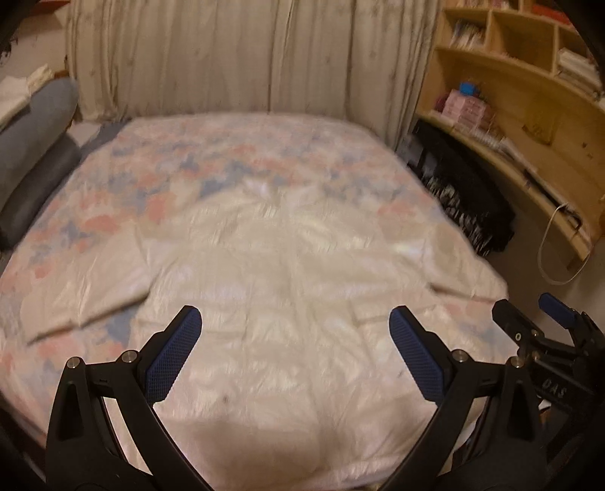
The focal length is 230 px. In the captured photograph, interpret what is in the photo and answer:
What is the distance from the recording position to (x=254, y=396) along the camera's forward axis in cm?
27.7

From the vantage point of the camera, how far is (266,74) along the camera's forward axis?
1.232 m

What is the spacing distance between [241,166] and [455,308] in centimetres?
79.5

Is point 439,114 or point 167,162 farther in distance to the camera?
point 439,114

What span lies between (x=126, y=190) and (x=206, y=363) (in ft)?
2.001

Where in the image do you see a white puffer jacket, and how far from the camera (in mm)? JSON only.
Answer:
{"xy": [295, 272], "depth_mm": 466}

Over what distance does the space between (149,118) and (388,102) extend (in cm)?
165.2

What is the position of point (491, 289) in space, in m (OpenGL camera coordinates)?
(0.585, -0.159, -0.510)

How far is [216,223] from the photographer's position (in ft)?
1.730

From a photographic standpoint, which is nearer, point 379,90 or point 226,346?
point 226,346

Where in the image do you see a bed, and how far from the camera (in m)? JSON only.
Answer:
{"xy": [264, 151], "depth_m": 0.909}

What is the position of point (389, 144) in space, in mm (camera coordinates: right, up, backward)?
(671, 688, -1528)

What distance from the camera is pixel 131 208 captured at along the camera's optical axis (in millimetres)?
530

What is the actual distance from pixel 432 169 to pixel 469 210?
0.396 m

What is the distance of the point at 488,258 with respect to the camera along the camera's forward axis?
1.054 metres

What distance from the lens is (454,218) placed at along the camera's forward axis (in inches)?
44.31

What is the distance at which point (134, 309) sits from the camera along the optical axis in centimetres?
33.4

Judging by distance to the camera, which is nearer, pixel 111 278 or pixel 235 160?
pixel 111 278

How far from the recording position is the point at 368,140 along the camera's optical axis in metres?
1.264
